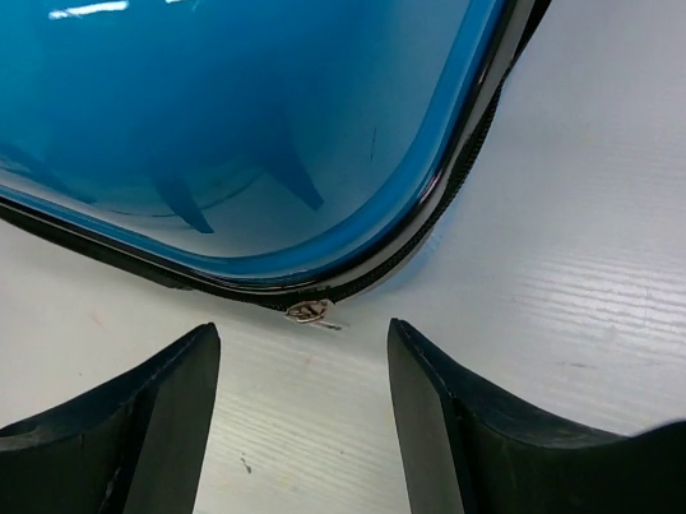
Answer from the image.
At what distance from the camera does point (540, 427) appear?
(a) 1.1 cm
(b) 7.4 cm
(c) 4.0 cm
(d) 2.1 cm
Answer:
(b)
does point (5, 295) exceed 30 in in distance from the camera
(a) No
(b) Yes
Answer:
(a)
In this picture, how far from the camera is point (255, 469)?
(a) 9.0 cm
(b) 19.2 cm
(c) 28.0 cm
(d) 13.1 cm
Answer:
(c)
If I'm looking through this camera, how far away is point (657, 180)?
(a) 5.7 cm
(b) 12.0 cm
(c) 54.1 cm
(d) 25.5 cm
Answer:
(d)
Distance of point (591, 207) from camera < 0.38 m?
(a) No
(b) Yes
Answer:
(b)
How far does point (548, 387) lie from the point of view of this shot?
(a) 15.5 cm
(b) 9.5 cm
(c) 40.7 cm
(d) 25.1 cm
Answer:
(d)
